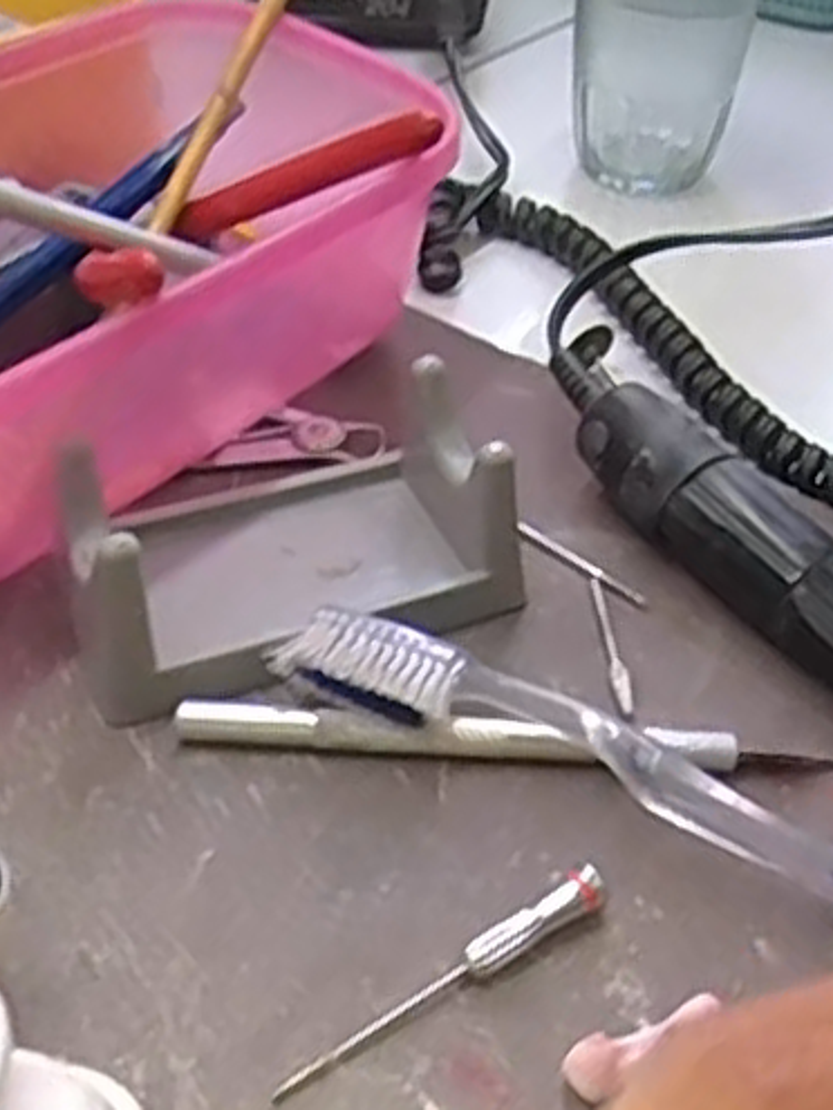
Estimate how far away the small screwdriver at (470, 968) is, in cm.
24.3
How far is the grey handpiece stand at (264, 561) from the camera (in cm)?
30.4
